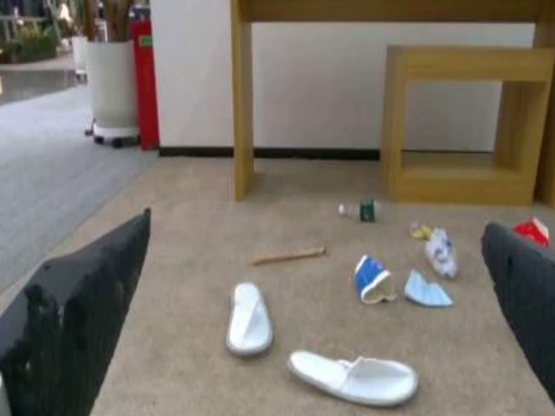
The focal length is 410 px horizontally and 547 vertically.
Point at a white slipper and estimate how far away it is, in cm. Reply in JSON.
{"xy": [380, 382], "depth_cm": 78.5}
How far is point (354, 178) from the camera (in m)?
1.927
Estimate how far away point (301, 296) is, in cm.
108.6
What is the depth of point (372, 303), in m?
1.054
